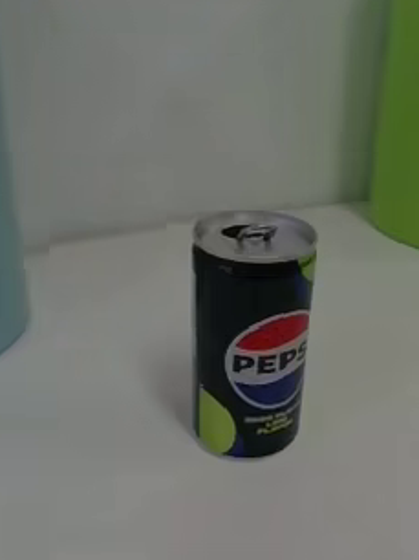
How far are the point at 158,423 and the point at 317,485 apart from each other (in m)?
0.09

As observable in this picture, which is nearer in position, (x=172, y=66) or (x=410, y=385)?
(x=410, y=385)

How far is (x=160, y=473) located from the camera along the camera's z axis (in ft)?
1.05

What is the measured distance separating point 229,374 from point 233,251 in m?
0.05

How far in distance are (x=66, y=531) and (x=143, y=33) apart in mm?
358

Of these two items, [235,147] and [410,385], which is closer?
[410,385]

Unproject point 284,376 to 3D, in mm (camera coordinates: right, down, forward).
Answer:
(33, 42, 309)

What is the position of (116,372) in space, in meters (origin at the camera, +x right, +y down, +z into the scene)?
(-0.052, 0.052, 0.401)

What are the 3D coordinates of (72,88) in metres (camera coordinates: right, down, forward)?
(-0.093, -0.128, 0.521)

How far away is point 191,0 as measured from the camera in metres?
0.53

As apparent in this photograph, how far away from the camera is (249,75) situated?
56.5 cm

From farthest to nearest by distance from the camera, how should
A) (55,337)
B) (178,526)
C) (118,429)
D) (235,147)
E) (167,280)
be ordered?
(235,147) → (167,280) → (55,337) → (118,429) → (178,526)

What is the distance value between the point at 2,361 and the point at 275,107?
0.984 feet

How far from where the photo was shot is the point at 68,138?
534 mm

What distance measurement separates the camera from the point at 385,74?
563 millimetres

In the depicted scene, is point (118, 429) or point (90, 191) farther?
point (90, 191)

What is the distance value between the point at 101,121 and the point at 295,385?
0.962 feet

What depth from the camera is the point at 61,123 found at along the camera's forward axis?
20.80 inches

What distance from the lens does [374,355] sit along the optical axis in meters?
0.41

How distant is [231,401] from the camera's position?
312 mm

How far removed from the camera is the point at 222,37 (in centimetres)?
54.5

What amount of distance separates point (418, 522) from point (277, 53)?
389 millimetres

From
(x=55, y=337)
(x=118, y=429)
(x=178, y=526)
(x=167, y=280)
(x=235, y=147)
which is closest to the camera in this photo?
(x=178, y=526)
